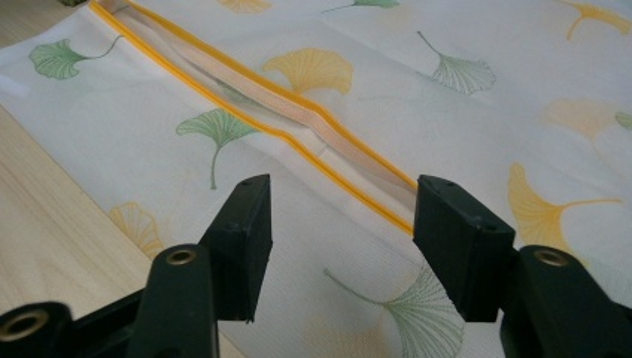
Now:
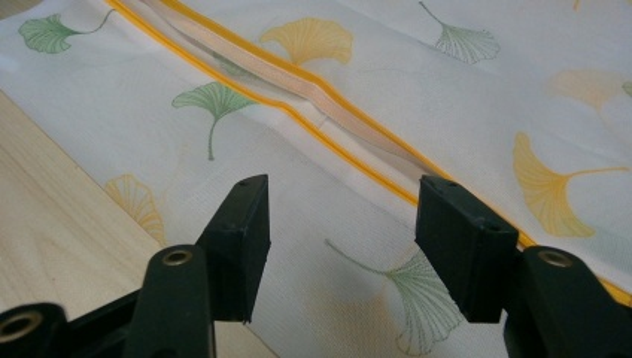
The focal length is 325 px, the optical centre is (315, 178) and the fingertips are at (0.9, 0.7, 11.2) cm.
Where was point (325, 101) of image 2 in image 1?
[325, 129]
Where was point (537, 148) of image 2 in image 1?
[532, 179]
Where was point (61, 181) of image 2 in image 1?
[67, 207]
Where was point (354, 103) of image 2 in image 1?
[352, 132]
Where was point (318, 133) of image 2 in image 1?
[317, 162]
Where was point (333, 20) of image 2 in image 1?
[333, 50]
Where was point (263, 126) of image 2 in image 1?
[264, 154]
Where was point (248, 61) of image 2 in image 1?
[250, 89]
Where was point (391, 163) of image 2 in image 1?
[389, 192]
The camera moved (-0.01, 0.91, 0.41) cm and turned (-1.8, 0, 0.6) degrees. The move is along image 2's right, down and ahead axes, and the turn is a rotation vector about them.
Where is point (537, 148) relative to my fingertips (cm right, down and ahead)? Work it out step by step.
In image 1: (532, 179)
Lens distortion: small
Corrected for the turn = (532, 179) rotated by (1.8, 0, -0.6) degrees = (532, 167)
Parallax in y = 167 - 148 = 19 px
Pixels from centre = 167 - 178 = -11 px
Depth = (focal length × move down - pixels from centre × move ahead) / parallax = (325 × 0.91 - (-11) × 0.41) / 19 = (295.75 - (-4.51)) / 19 = 300.26 / 19 = 15.8 cm
Right of the camera = (x - centre x) × depth / focal length = (537 - 315) × 15.8 / 325 = 10.8 cm
Down from the camera = (y - centre y) × depth / focal length = (148 - 178) × 15.8 / 325 = -1.5 cm
From the fingertips = (right, down, depth) - fingertips = (10.8, -1.5, 15.8) - (0.9, 0.7, 11.2) = (9.9, -2.2, 4.6) cm
Between the fingers? no
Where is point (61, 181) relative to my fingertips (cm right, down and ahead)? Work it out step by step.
In image 1: (67, 207)
Lens distortion: small
Corrected for the turn = (67, 207) rotated by (1.8, 0, -0.6) degrees = (68, 199)
Parallax in y = 199 - 181 = 18 px
Pixels from centre = 199 - 178 = 21 px
Depth = (focal length × move down - pixels from centre × move ahead) / parallax = (325 × 0.91 - 21 × 0.41) / 18 = (295.75 - 8.61) / 18 = 287.14 / 18 = 16.0 cm
Right of the camera = (x - centre x) × depth / focal length = (61 - 315) × 16.0 / 325 = -12.5 cm
Down from the camera = (y - centre y) × depth / focal length = (181 - 178) × 16.0 / 325 = 0.1 cm
From the fingertips = (right, down, depth) - fingertips = (-12.5, 0.1, 16.0) - (0.9, 0.7, 11.2) = (-13.4, -0.6, 4.8) cm
Between the fingers? no
